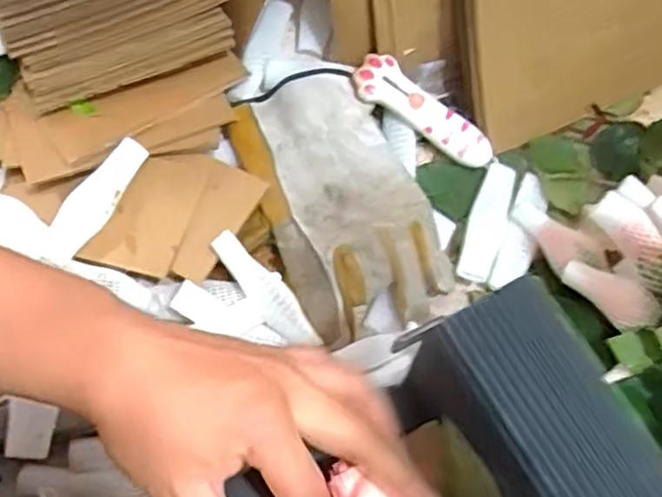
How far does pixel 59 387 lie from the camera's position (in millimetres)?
261

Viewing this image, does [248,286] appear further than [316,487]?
Yes

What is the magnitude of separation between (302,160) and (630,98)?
254mm

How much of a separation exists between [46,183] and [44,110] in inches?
2.10

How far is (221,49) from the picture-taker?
0.479 meters

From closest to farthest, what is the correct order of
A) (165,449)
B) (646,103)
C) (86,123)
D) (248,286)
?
(165,449) → (248,286) → (86,123) → (646,103)

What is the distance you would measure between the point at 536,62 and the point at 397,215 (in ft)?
0.475

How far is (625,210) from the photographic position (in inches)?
14.96

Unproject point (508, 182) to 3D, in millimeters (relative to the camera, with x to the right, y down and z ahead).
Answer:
(123, -45, 470)

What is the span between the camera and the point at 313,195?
1.459 feet

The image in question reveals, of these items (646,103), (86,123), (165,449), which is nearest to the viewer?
(165,449)

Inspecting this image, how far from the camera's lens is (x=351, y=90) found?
1.560 feet

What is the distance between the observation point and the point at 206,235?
0.422 metres

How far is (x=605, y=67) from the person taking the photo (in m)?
0.474

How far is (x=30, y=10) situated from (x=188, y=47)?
108mm

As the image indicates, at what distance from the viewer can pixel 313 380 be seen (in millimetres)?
288

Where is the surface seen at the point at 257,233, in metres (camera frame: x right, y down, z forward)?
(-0.047, -0.010, 0.437)

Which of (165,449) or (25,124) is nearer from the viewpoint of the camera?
(165,449)

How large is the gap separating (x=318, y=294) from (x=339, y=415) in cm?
14.1

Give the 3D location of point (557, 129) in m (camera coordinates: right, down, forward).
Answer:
(0.165, -0.087, 0.495)

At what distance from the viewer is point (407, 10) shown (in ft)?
1.534

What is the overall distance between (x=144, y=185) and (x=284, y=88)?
0.118 m
